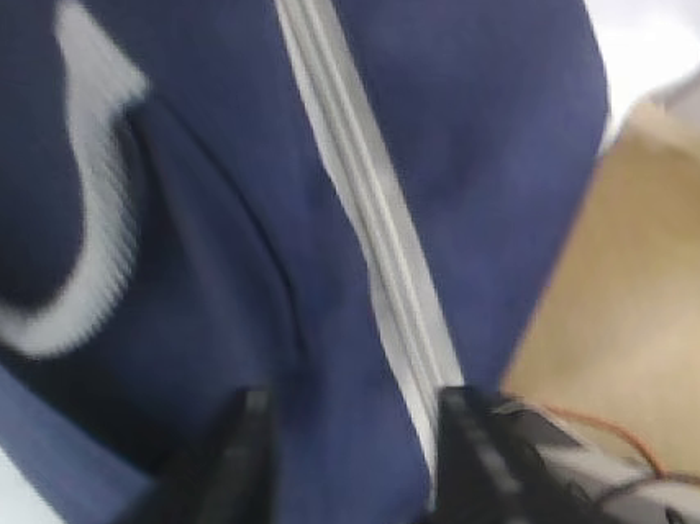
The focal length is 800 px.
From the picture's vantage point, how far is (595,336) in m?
1.249

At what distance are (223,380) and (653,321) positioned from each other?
1132 mm

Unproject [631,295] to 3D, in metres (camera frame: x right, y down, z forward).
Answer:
(0.445, 0.053, 1.286)

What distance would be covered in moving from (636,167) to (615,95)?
97.7cm

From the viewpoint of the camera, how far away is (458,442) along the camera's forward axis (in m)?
0.102

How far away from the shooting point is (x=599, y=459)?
3.232 feet

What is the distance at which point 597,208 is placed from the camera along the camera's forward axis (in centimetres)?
130.8

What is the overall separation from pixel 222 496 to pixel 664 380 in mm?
1290

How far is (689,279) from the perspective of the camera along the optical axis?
132.2 cm

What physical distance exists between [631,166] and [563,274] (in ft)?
0.796

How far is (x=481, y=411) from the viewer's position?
0.106 m

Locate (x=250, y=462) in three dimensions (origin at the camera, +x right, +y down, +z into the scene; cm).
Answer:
(-1.2, 2.3, 9.5)

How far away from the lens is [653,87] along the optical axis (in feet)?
1.449

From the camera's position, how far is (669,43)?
0.451 m

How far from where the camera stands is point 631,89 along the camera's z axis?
0.438 meters

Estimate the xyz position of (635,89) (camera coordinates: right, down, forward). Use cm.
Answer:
(15.5, -9.4, 43.8)
